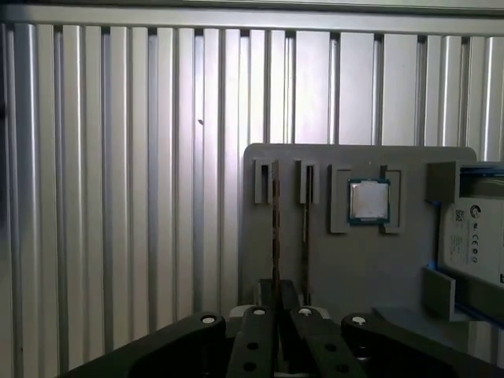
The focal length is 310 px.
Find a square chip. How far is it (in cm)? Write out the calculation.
Position in the image: (368, 194)
Endpoints: (368, 179), (368, 224)
Span in the image = 224 - 179 = 45 px
Actual span ≈ 3.8 cm
Depth = focal length * actual span / span in the image = 310 * 3.8 / 45 = 26.2 cm
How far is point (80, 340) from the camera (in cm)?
27.5
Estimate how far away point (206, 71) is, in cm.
26.9
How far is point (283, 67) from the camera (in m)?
0.27
